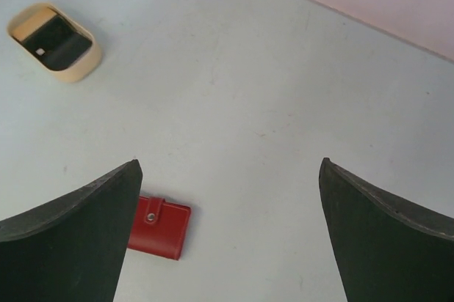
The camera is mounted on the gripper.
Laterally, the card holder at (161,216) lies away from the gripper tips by 10.1 centimeters left.
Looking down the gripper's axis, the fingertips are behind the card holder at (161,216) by 11.2 centimeters.
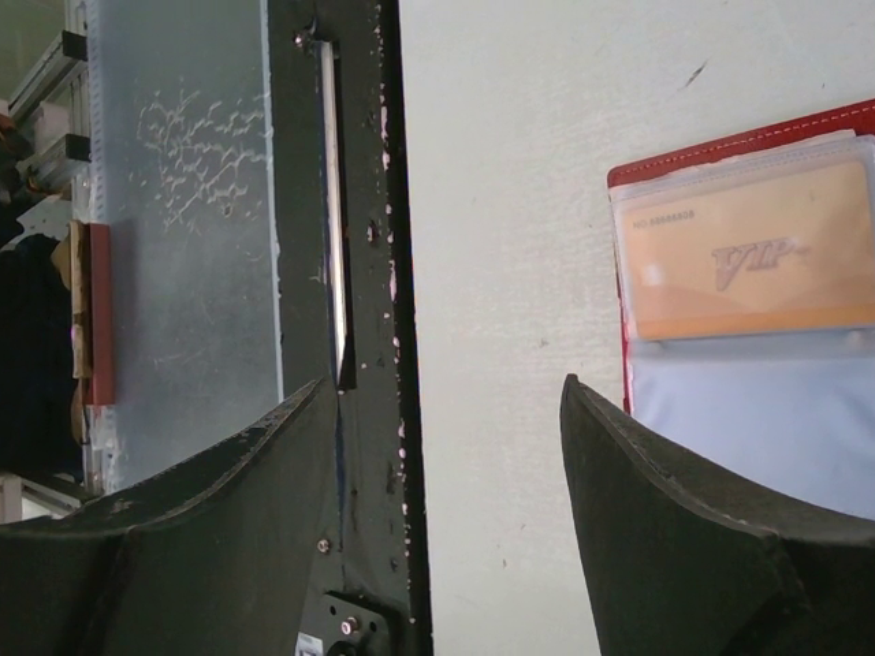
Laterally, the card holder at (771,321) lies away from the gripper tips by 11.8 centimeters right.
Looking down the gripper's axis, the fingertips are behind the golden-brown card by 7.6 centimeters.
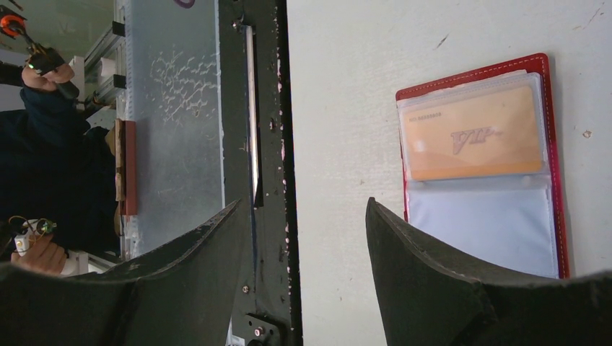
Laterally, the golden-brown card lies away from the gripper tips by 11.7 centimeters right.
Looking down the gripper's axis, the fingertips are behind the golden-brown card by 7.4 centimeters.
